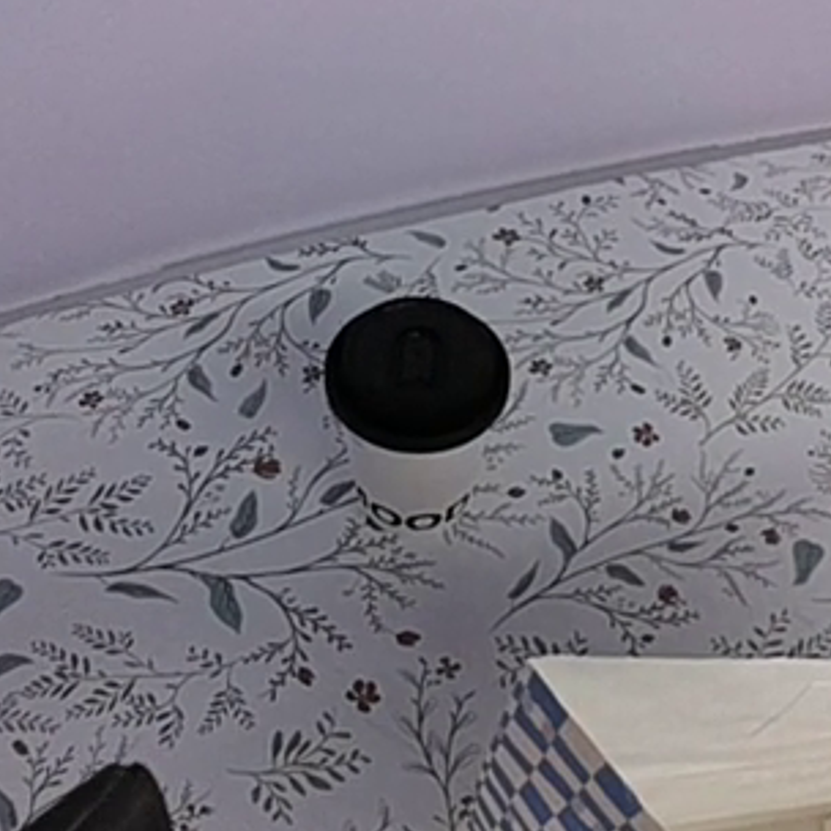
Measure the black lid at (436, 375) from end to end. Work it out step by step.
True size ≈ 8.6 cm
Endpoints: (326, 375), (509, 375)
Size in the image = 509 − 326 = 183 px
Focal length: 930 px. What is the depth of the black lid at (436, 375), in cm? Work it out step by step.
Depth = focal length × true size ÷ size in the image = 930 × 8.6 ÷ 183 = 43.7 cm
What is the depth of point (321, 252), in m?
0.643
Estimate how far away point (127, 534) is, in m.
0.477
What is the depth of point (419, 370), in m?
0.430
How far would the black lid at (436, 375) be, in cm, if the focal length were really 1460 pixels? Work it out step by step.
Depth = focal length × true size ÷ size in the image = 1460 × 8.6 ÷ 183 = 68.6 cm
